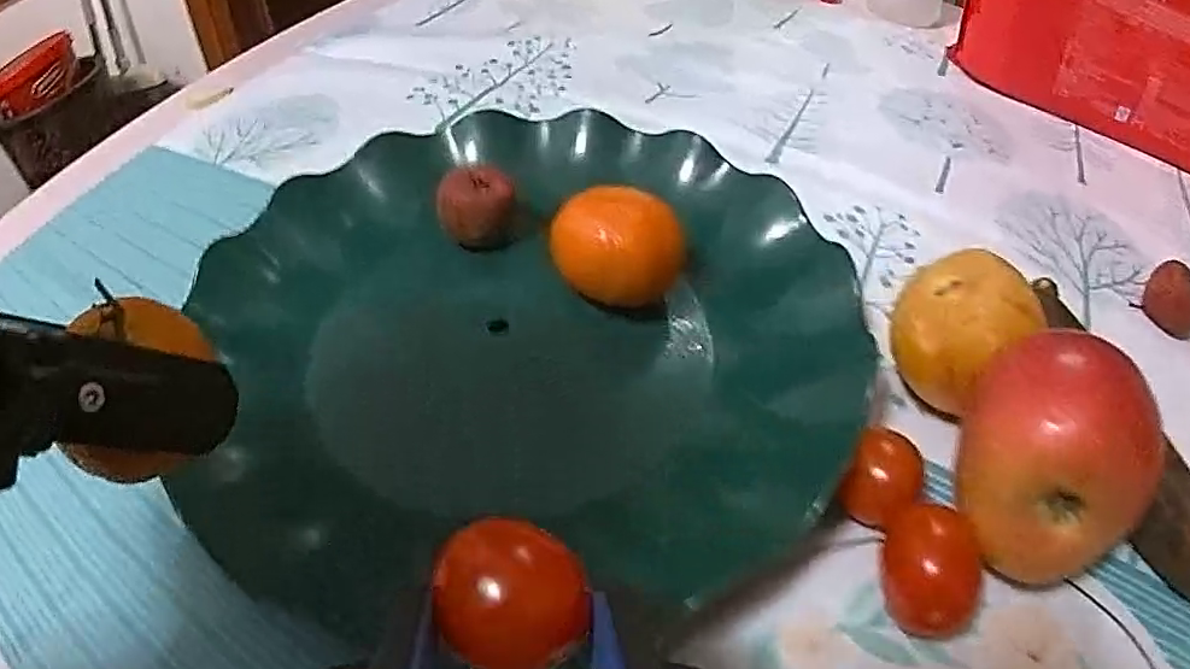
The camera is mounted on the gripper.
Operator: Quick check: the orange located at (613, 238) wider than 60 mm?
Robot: no
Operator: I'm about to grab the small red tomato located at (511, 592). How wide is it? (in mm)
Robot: about 28 mm
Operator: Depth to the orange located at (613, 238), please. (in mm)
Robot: about 231 mm
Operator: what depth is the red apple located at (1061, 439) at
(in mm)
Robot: about 145 mm
